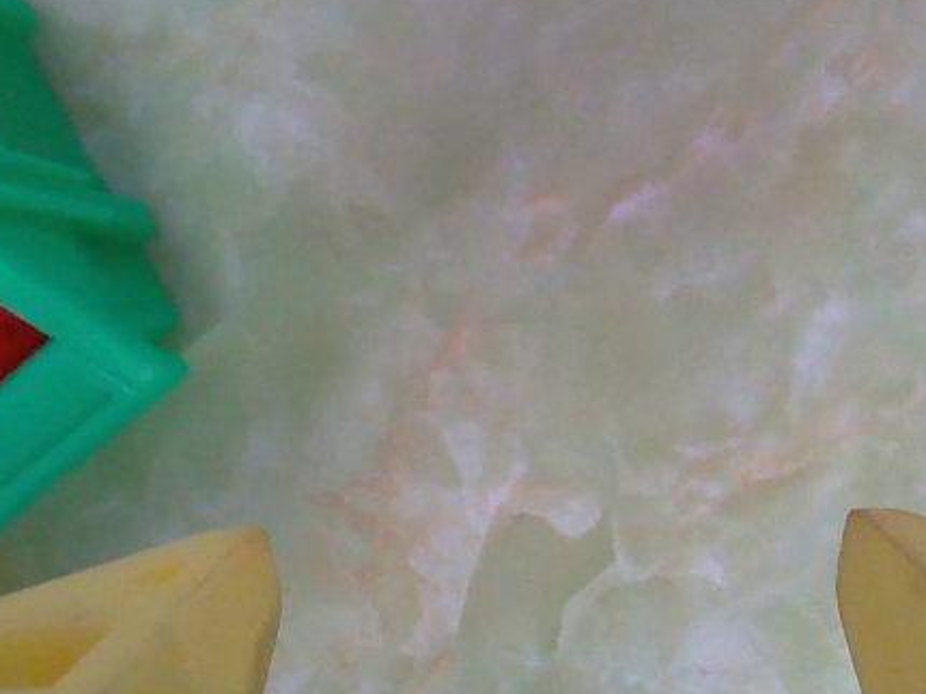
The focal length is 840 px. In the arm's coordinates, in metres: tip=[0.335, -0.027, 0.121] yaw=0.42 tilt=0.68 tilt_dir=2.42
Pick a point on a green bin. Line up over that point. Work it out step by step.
Green bin: pixel (50, 361)
Spot straight below the gripper: (706, 461)
Offset right in the image ≈ -0.149 m
Offset up in the image ≈ 0.027 m
Image right, in the arm's axes = (cos(yaw), sin(yaw)) = (cos(0.42), sin(0.42)) = (0.913, 0.408)
Image up, in the arm's axes = (-sin(yaw), cos(yaw)) = (-0.408, 0.913)
Move = offset right * image right + offset up * image up = -0.149 * (0.913, 0.408) + 0.027 * (-0.408, 0.913) = (-0.147, -0.036) m
New position = tip + move = (0.335, -0.027) + (-0.147, -0.036) = (0.188, -0.063) m
Distance to move = sqrt((-0.147)^2 + (-0.036)^2) = 0.151 m
Lined up already (within 0.02 m)? 0.151 >= 0.02, so no
